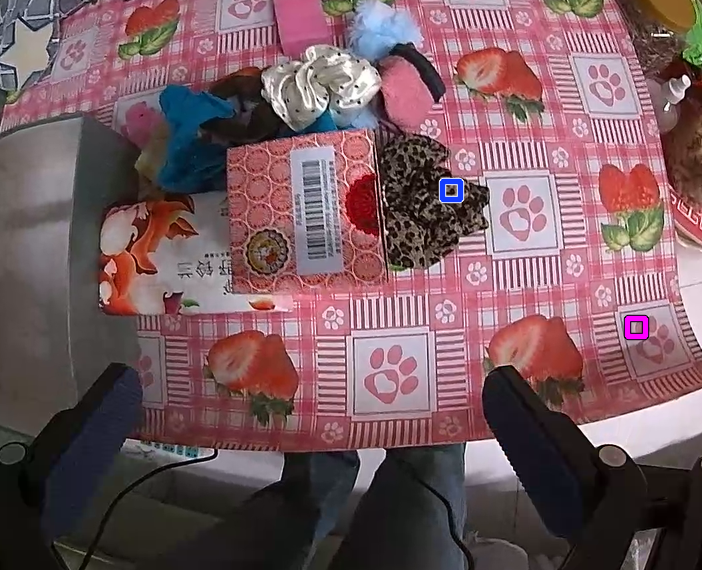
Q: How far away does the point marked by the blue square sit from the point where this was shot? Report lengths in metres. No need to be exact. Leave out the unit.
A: 0.30
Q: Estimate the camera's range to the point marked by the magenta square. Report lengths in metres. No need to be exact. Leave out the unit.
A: 0.31
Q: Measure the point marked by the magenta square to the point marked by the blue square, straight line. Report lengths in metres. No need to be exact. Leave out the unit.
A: 0.22
